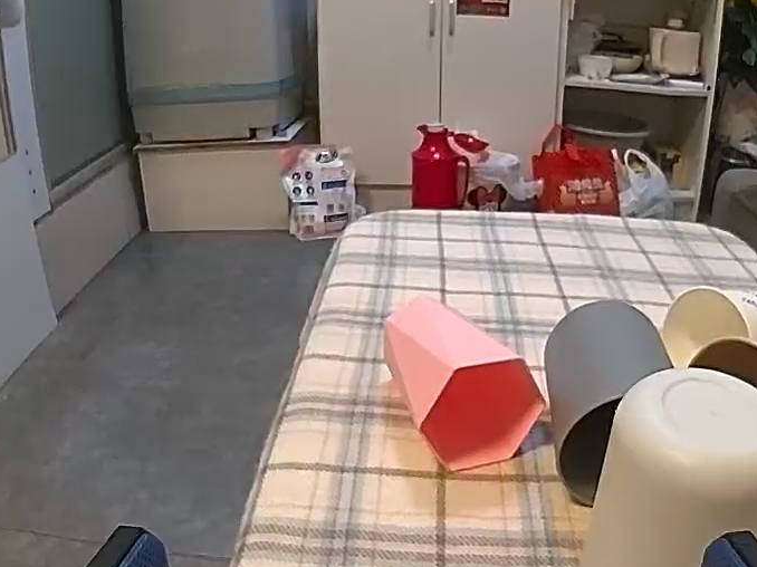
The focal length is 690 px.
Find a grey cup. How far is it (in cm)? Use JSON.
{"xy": [596, 388], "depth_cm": 30.9}
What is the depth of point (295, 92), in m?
1.919
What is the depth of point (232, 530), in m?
0.977
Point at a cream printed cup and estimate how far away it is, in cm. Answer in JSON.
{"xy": [738, 316], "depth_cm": 37.0}
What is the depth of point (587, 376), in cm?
32.2
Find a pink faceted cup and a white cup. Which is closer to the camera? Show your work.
Pink faceted cup: at (458, 394), depth ≈ 32.9 cm
White cup: at (681, 507), depth ≈ 21.6 cm
Depths: 21.6 < 32.9
Answer: white cup
